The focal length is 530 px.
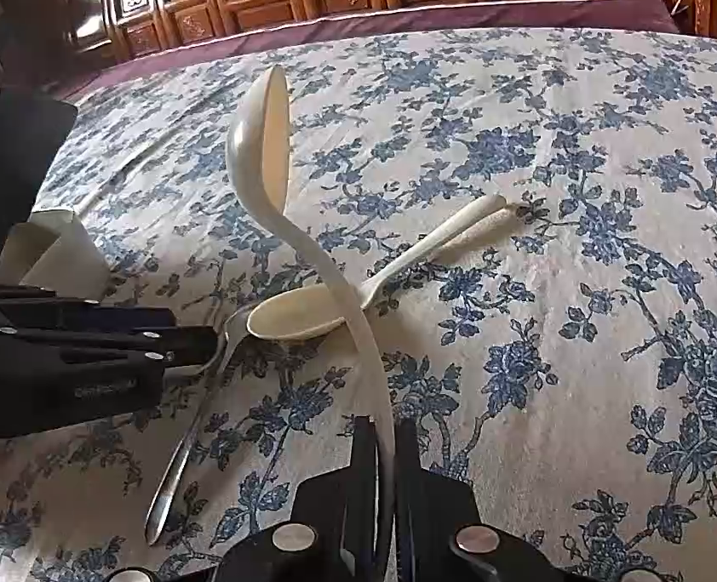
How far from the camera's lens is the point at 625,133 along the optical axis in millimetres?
316

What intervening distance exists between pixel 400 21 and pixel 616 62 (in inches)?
27.21

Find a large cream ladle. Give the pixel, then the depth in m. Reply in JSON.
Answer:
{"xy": [264, 150], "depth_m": 0.143}

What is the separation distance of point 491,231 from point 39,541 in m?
0.278

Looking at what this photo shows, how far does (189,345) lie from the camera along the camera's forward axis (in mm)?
230

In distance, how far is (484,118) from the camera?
1.204 feet

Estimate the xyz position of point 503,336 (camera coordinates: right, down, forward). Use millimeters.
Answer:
(63, 20, 220)

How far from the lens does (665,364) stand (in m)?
0.187

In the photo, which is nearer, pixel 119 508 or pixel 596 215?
pixel 119 508

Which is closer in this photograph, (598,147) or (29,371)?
(29,371)

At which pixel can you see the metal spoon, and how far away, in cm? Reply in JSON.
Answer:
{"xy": [192, 439], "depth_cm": 21.9}

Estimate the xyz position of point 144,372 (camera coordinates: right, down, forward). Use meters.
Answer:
(-0.072, 0.027, 0.165)

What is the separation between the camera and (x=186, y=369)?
0.824 feet

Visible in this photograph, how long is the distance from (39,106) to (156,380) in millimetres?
98

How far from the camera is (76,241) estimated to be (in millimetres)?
292

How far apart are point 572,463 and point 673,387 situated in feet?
0.178

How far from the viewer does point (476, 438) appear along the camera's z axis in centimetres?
18.8

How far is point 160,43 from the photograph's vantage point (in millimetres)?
1414
